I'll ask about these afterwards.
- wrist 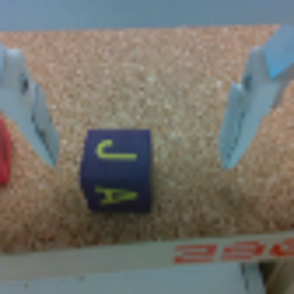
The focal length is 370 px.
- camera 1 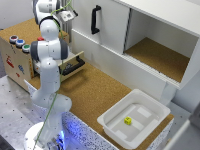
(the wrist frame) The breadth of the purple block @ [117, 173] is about 0.032 m.
